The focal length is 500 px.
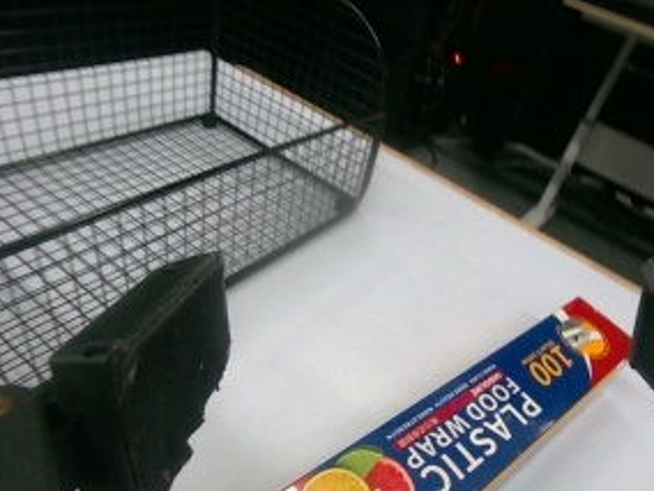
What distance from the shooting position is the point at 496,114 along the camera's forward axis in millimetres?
2174

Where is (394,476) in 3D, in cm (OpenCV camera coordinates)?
(3.0, 10.2, 21.7)

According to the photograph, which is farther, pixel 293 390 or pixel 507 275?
pixel 507 275

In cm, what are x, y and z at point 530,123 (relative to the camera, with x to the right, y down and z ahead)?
(86.3, -51.8, 205.4)

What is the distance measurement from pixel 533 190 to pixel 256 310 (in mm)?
1869

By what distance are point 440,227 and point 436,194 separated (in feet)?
0.190

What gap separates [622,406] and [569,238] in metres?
1.548

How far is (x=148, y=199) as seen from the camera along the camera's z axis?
0.261m

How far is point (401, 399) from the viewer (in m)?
0.313

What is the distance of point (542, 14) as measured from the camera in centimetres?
190.0

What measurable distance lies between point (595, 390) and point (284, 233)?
0.839ft

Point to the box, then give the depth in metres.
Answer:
(445, 455), 0.228 metres

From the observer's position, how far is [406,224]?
0.467 meters

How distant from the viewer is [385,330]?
1.173 feet

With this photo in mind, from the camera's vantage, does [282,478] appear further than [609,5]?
No

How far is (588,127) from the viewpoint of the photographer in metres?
1.591

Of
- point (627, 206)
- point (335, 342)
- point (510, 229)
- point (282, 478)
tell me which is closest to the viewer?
point (282, 478)

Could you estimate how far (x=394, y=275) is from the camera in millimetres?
406
